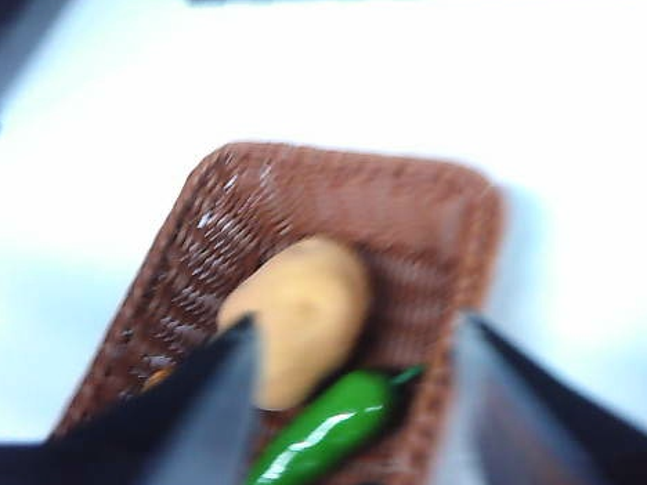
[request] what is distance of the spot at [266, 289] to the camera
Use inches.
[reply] ~12.2 in
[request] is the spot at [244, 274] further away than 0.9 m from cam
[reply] Nope
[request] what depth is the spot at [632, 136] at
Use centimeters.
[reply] ~35.5 cm
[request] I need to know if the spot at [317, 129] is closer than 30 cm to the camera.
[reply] Nope
